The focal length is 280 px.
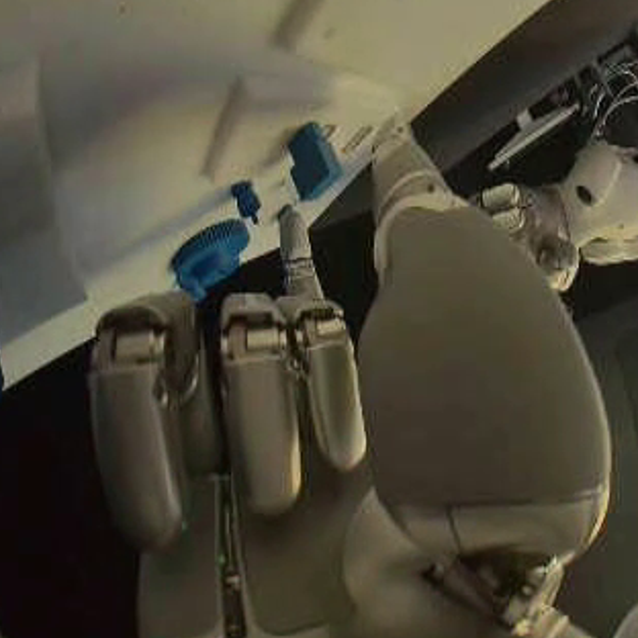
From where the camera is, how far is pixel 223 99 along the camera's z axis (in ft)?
0.277

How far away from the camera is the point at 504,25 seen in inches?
3.97

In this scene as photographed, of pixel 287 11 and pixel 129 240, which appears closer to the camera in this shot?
pixel 287 11

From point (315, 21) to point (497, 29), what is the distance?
5.26 inches

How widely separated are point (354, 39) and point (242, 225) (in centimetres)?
13.7

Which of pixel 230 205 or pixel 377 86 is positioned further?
pixel 230 205

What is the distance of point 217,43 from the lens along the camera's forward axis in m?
0.062

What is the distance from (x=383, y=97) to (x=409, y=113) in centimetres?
5.5

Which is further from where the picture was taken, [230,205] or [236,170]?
[230,205]

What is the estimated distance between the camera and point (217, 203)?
15.5cm

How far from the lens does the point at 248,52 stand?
7.1 centimetres

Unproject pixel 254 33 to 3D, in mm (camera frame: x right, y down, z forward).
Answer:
(-24, -69, 66)

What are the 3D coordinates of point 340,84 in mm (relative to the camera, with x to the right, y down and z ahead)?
(7, -84, 105)

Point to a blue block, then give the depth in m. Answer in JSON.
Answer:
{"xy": [313, 156], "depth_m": 0.118}

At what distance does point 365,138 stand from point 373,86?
0.151 ft

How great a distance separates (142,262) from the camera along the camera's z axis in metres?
0.158

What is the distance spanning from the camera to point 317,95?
0.103 metres

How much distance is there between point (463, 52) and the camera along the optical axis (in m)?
0.117
